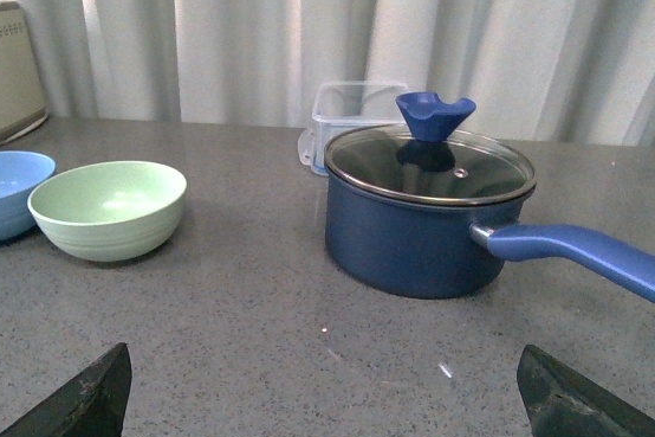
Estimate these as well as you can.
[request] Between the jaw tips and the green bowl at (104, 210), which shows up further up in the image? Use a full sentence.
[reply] The green bowl at (104, 210) is further up in the image.
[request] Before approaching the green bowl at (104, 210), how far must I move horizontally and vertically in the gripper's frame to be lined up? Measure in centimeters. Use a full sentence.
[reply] To center the green bowl at (104, 210) on the tool axis, the gripper moves 18.4 cm to the left and 13.3 cm down.
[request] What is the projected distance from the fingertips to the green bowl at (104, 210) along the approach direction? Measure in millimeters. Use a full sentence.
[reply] Along the tool axis, the green bowl at (104, 210) sits beyond the tool tip by 356 mm.
